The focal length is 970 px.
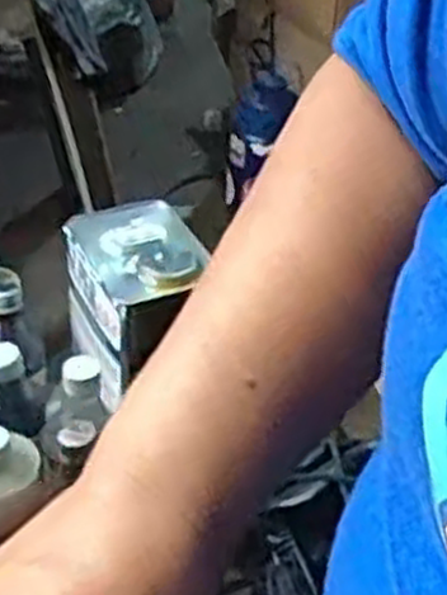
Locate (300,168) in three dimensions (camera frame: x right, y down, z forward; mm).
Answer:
(27, -46, 337)

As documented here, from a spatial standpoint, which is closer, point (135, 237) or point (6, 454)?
point (6, 454)

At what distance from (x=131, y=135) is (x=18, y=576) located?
4.490 ft

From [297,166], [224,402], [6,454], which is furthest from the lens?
[6,454]

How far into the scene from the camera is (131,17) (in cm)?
167.1

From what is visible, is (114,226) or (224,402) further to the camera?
(114,226)

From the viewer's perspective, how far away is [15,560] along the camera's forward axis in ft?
0.939

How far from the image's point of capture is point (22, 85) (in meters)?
1.607

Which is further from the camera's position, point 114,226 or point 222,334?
point 114,226

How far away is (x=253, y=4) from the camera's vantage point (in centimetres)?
131.2

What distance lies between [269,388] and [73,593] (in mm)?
81

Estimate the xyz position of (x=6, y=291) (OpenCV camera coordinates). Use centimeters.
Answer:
(-20.3, -0.7, 94.1)

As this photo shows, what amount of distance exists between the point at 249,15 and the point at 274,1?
0.112m

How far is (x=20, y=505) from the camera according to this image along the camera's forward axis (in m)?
0.831

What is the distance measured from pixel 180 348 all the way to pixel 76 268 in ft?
2.067

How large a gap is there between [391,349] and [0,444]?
64.1 cm

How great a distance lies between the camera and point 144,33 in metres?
1.757

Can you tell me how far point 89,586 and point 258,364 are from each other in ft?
0.262

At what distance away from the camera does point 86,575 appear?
0.275m

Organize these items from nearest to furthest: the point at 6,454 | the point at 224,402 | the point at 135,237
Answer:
the point at 224,402, the point at 6,454, the point at 135,237

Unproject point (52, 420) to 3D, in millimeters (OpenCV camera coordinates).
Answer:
(-152, 109, 903)

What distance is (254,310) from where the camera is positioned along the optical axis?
0.313 m

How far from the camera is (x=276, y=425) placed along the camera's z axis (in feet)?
1.003
